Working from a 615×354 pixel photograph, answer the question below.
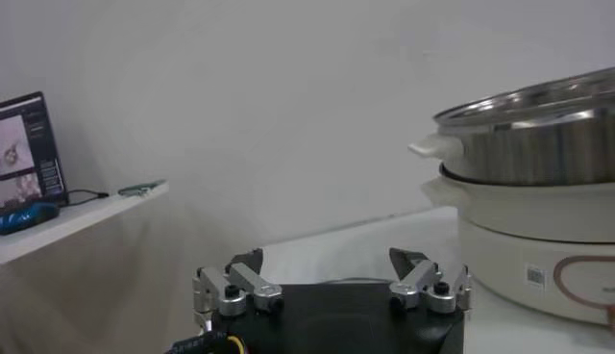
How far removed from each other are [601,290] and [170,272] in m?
0.828

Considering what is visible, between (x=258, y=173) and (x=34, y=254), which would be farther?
(x=34, y=254)

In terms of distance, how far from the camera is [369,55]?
0.661 m

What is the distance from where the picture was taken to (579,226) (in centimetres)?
27.9

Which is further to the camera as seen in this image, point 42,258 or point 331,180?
point 42,258

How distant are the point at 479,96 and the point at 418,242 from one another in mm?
339

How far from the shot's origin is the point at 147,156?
0.758 m

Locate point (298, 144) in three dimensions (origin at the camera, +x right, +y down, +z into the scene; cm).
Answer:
(-2.7, -7.9, 71.3)

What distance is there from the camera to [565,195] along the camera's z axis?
27.8cm

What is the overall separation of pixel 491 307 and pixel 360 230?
0.348 metres

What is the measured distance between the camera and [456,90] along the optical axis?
2.146 feet

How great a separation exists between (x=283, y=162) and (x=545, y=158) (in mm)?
522

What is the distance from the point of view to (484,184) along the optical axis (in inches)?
13.08

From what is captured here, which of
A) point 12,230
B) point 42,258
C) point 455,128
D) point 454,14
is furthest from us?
point 42,258

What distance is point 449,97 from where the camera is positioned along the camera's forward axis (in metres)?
0.658

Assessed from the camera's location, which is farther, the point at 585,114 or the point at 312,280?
the point at 312,280

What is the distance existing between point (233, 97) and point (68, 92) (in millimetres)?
412

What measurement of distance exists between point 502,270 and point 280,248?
456 millimetres

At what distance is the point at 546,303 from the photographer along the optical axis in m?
0.313

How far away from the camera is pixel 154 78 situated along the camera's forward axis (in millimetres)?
720

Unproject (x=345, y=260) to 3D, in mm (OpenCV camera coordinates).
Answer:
(63, 145, 571)

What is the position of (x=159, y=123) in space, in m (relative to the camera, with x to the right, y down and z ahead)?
(-0.357, -0.132, 0.740)

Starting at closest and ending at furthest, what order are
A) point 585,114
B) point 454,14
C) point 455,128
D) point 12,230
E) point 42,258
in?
point 585,114 → point 455,128 → point 12,230 → point 454,14 → point 42,258
